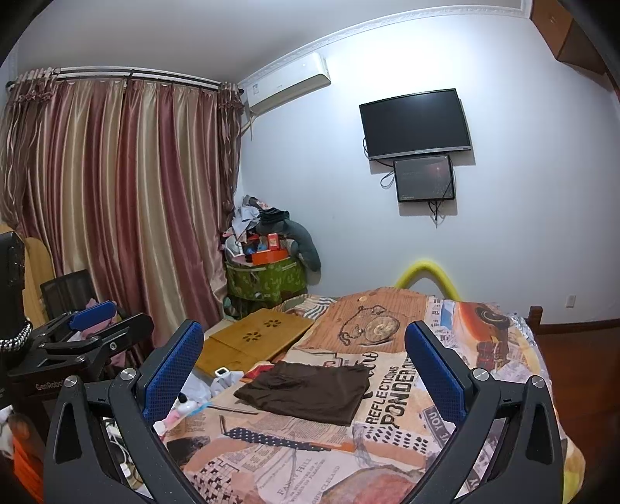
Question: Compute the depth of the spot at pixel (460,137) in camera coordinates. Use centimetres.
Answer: The camera sees the spot at pixel (460,137) at a depth of 109.7 cm.

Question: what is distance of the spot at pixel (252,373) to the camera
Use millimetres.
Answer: Relative to the camera, the spot at pixel (252,373) sits at a depth of 549 mm.

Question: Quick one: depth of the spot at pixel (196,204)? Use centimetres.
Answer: Relative to the camera, the spot at pixel (196,204) sits at a depth of 183.5 cm.

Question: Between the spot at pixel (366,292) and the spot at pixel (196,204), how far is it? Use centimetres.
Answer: The distance from the spot at pixel (196,204) to the spot at pixel (366,292) is 155.3 cm.

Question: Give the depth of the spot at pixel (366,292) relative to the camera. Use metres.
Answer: The estimated depth of the spot at pixel (366,292) from the camera is 1.017 m.

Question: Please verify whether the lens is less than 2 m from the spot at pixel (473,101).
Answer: Yes

